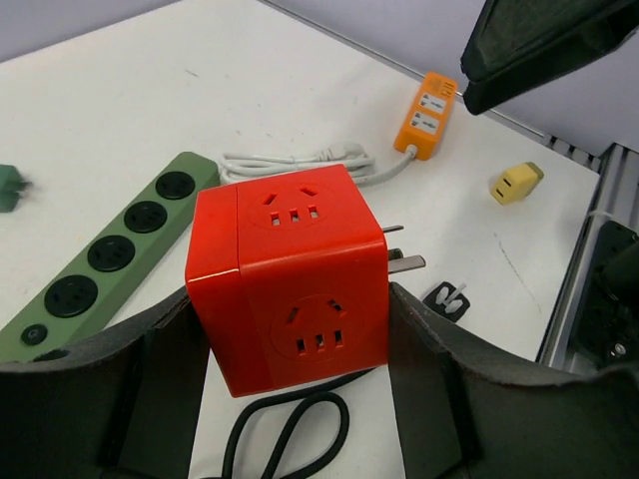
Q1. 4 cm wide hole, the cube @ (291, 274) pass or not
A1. no

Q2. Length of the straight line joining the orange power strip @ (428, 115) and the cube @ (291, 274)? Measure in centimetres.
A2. approx 45.2 cm

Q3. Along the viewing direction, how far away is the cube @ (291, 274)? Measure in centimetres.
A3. I'd say 11.1 cm.

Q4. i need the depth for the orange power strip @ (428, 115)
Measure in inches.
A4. That's 19.7 in.

